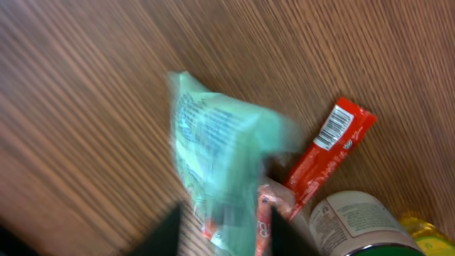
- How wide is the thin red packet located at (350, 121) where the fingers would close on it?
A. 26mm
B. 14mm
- A
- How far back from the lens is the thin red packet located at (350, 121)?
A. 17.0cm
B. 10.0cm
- A
